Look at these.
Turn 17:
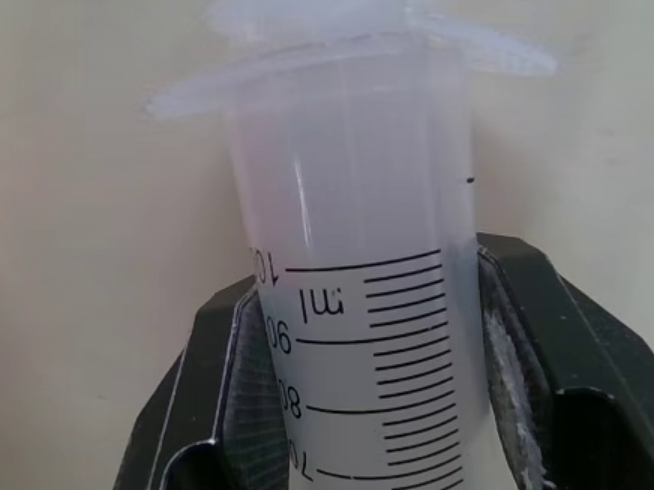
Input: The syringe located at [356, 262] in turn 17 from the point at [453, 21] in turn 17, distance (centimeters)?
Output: 3.6
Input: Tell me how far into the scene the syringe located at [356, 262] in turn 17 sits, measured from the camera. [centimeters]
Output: 7.6
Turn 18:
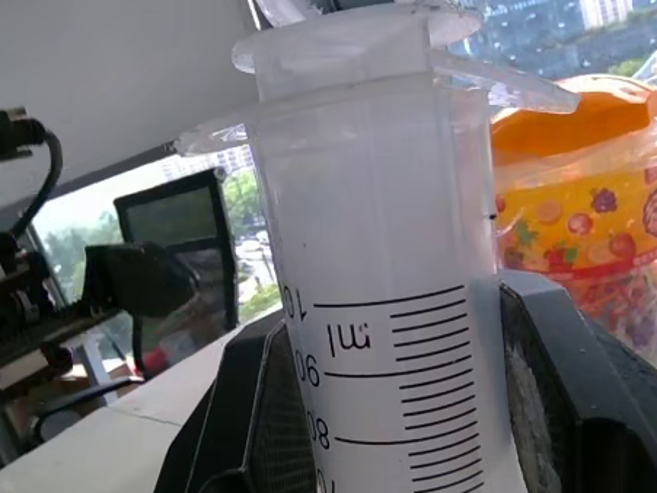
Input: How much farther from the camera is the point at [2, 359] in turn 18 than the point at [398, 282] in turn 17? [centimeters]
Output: 12.5
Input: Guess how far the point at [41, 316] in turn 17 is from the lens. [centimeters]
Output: 11.3
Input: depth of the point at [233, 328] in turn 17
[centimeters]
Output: 7.9
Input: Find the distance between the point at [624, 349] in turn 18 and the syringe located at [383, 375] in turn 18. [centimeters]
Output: 3.1
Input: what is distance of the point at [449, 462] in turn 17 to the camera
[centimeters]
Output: 8.3
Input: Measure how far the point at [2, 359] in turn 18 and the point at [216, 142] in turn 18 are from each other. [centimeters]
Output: 16.0
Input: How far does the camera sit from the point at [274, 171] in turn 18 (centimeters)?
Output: 8.1
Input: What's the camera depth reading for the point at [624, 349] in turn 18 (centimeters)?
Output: 7.0
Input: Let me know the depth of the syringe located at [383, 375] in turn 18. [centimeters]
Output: 8.0
